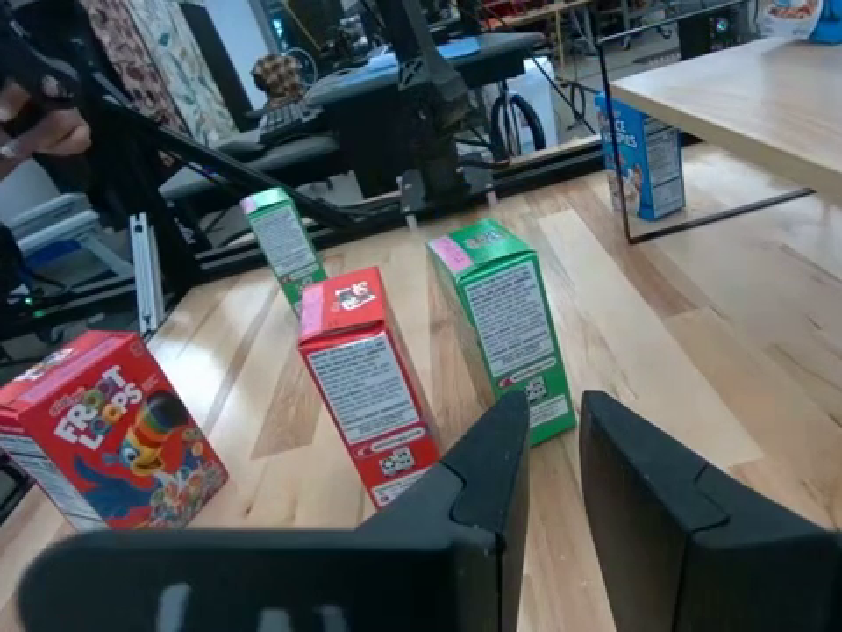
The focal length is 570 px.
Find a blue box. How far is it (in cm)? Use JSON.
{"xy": [653, 190], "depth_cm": 56.4}
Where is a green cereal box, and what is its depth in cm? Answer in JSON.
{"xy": [485, 262], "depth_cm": 28.7}
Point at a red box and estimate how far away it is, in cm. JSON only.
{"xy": [86, 420], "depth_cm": 30.1}
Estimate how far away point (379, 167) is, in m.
1.112
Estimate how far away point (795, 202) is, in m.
0.527
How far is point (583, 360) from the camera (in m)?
0.396
